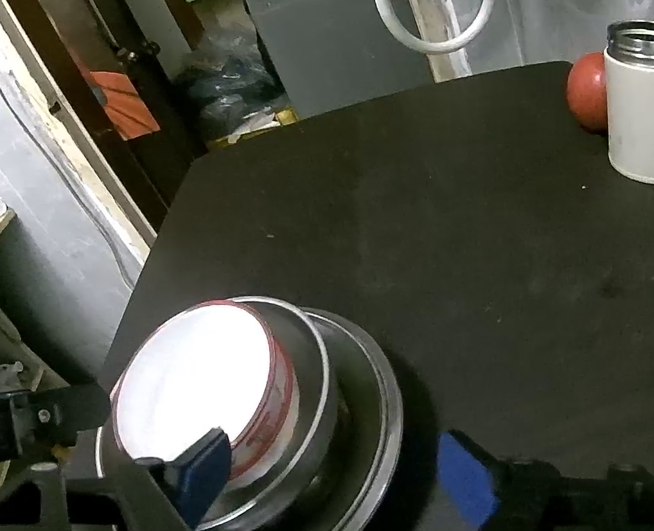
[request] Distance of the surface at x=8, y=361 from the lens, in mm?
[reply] 1066mm.
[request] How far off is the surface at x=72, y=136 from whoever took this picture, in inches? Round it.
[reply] 34in.
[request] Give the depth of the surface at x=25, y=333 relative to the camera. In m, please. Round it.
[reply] 1.15m.
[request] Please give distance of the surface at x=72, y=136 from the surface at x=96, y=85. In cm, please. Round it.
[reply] 80cm.
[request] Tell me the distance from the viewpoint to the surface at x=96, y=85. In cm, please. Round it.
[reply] 149cm.
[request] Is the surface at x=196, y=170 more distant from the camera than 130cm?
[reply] Nope.
